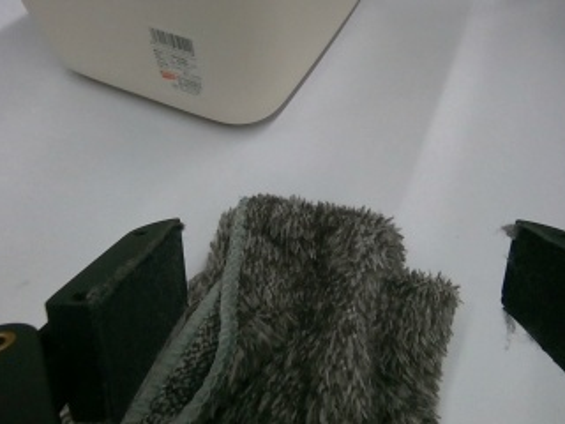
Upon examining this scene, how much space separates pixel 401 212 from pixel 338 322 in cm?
10.6

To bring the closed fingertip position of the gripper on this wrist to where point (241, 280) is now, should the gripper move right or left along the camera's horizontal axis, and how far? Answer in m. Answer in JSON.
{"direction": "left", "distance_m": 0.034}

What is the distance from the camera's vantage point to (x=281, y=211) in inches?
6.19

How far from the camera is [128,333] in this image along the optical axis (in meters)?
0.07

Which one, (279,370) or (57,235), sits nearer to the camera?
(279,370)

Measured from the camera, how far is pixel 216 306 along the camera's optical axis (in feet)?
0.47

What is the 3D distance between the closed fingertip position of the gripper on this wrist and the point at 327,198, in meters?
0.11

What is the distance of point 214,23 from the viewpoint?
18.3 cm

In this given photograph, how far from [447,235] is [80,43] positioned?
245mm

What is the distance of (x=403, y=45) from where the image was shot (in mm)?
303

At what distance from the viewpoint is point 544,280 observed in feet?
0.26

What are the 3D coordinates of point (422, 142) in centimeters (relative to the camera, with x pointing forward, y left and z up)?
(24.3, -9.1, 4.5)

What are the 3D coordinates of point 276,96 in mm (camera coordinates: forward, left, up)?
(237, 3, 71)

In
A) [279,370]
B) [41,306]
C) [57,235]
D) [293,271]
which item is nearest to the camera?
[279,370]

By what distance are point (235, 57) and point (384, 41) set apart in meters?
0.16

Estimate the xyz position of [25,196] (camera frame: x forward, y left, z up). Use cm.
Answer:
(22.0, 14.1, 0.8)

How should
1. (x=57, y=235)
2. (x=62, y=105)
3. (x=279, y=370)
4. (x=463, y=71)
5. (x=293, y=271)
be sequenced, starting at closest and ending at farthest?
(x=279, y=370) → (x=293, y=271) → (x=57, y=235) → (x=62, y=105) → (x=463, y=71)

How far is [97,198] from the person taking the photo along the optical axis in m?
0.22

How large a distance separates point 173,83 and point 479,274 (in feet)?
0.66

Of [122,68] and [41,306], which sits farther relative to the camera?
[122,68]

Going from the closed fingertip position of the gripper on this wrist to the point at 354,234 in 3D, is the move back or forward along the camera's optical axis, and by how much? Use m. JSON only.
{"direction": "forward", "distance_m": 0.030}

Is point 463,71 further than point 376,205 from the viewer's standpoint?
Yes

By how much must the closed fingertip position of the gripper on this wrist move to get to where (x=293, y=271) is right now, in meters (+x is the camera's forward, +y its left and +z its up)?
(0.045, 0.013, -0.017)

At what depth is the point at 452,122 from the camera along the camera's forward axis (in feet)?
0.83

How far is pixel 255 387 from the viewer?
13.2cm

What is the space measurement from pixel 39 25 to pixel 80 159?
0.290 feet
